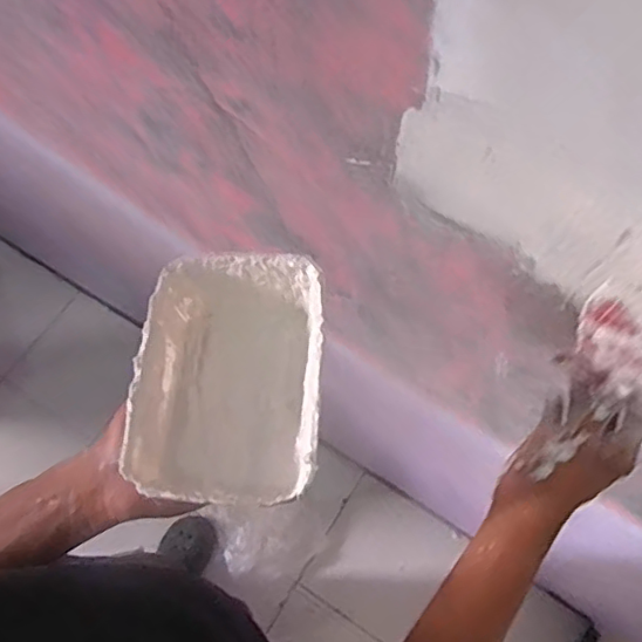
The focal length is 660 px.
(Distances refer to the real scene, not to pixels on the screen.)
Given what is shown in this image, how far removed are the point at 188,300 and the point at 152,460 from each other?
127 mm

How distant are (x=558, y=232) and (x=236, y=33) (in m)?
0.265

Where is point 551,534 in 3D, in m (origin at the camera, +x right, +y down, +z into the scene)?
(0.171, 0.159, 0.491)

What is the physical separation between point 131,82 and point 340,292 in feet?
1.022

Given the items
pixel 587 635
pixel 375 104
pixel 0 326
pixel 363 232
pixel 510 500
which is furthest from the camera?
pixel 0 326

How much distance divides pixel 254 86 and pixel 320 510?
4.225 feet

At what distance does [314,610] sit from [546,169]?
1.389 metres

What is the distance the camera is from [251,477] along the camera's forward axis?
16.92 inches

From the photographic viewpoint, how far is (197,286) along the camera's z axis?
0.492 m

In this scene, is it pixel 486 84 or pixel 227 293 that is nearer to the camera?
pixel 486 84

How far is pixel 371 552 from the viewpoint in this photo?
1587 mm

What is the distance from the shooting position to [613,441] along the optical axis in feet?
1.628

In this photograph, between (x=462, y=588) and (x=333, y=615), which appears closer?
(x=462, y=588)

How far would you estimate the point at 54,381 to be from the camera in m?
1.791

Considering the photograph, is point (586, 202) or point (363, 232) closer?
point (586, 202)

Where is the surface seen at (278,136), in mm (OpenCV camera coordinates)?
(-36, -155, 555)

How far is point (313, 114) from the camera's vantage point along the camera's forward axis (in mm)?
503

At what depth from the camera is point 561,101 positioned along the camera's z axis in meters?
0.353

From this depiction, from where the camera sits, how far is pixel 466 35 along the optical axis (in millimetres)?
357

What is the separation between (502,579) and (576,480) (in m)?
0.090

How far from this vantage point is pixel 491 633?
0.464 metres

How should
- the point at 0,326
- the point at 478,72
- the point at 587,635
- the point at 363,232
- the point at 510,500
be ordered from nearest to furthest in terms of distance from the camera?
the point at 478,72 → the point at 510,500 → the point at 363,232 → the point at 587,635 → the point at 0,326

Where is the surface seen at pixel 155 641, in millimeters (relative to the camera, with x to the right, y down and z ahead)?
(-112, 216, 446)
